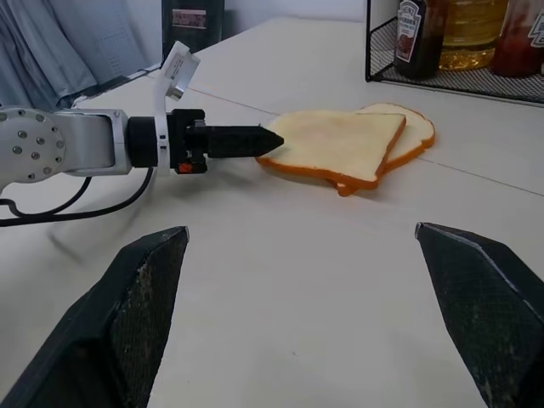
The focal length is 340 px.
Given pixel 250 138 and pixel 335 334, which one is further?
pixel 250 138

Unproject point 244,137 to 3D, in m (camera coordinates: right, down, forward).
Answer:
(-0.022, -0.061, 0.309)

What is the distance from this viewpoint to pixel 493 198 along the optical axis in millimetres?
270

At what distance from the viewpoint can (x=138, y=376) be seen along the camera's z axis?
0.217 ft

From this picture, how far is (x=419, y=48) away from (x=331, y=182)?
24.0cm

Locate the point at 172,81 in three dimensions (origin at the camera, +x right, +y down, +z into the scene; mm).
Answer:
(-85, -110, 299)

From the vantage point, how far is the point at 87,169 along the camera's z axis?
0.285 meters

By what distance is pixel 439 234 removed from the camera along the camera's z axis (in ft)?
0.296

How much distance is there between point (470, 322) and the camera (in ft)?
0.246

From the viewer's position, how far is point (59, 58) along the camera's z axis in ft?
3.729

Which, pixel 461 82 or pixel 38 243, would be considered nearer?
pixel 38 243

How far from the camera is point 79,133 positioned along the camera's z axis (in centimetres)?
27.3

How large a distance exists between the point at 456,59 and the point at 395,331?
0.395 metres

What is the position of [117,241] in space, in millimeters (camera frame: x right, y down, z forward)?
(-135, 34, 300)

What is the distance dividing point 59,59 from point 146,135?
112.5cm

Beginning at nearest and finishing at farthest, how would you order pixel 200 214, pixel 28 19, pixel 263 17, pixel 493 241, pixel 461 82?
pixel 493 241, pixel 200 214, pixel 461 82, pixel 263 17, pixel 28 19

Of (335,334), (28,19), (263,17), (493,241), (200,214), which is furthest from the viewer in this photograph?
(28,19)

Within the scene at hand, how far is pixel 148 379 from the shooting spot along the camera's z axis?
0.071m

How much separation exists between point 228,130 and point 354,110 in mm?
189

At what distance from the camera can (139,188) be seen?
13.84 inches

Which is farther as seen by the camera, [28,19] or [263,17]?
[28,19]

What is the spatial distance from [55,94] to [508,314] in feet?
4.698

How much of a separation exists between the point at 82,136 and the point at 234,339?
0.669 ft
